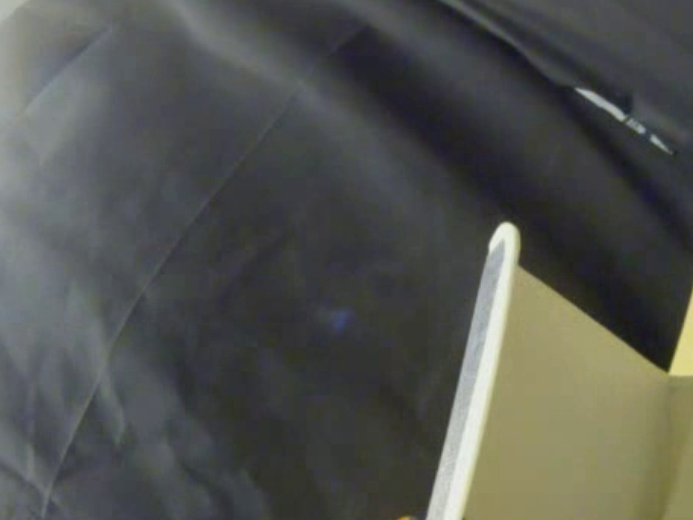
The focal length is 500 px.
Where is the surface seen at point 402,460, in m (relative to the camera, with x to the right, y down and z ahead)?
(0.064, 0.288, 0.578)

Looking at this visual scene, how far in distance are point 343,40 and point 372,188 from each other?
34.8 centimetres

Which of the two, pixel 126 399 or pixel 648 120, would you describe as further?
pixel 648 120

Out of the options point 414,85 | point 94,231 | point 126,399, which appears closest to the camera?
point 126,399

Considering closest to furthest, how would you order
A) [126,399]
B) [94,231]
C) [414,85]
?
[126,399]
[94,231]
[414,85]

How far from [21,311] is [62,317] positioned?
0.084 m

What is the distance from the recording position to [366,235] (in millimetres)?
684

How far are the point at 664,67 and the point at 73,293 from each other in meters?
1.002

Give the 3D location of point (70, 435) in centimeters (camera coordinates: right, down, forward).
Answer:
(-39.1, 24.9, 56.6)

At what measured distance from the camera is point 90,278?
0.651 metres

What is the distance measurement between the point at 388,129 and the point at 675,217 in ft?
1.740

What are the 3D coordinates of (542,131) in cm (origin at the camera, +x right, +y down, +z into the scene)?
(30.8, -25.4, 75.4)

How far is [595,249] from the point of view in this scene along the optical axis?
27.80 inches

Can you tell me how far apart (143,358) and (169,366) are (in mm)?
39

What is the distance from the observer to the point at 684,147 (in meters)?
0.757

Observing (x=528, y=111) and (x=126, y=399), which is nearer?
(x=126, y=399)

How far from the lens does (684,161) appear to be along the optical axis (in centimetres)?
77.7

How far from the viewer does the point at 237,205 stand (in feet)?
2.289

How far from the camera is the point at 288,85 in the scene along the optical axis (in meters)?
0.756

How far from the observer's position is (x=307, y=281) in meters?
0.663

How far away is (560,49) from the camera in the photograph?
767mm

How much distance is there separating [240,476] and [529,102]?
0.784 m

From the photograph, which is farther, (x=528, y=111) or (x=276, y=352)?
(x=528, y=111)
